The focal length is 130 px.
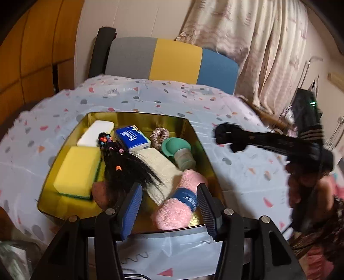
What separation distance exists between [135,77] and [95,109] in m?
0.673

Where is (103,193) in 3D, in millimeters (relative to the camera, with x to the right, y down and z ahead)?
(-85, 55, 149)

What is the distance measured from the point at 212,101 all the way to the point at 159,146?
582mm

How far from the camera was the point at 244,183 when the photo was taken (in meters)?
0.294

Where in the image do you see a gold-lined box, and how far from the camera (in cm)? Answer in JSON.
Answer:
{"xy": [202, 156], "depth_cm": 26.0}

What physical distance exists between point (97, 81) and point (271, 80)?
1.593m

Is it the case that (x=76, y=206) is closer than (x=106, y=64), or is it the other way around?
(x=76, y=206)

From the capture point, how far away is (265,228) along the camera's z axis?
0.168ft

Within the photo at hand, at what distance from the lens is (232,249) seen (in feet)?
0.141

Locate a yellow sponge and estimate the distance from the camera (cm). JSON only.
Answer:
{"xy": [77, 170], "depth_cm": 18.6}

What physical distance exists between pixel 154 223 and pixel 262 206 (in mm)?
268

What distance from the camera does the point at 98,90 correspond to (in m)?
0.512

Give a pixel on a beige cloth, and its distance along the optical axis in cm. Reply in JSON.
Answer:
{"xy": [159, 166], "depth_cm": 24.2}

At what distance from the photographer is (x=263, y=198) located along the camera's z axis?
0.865 feet

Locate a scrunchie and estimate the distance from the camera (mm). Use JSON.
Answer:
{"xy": [159, 137], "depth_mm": 324}

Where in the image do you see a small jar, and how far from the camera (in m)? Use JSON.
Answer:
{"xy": [184, 159], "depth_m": 0.261}

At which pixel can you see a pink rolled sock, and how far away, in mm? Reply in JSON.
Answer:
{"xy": [180, 205], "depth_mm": 172}

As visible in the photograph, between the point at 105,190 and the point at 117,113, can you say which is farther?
the point at 117,113

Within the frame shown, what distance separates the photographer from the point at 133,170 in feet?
0.595

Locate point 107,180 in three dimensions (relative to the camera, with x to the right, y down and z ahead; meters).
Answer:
(-0.082, 0.040, 0.161)

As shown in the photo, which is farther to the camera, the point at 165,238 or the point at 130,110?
the point at 130,110

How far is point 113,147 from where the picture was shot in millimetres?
234

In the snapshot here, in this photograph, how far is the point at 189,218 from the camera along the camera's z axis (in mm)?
167
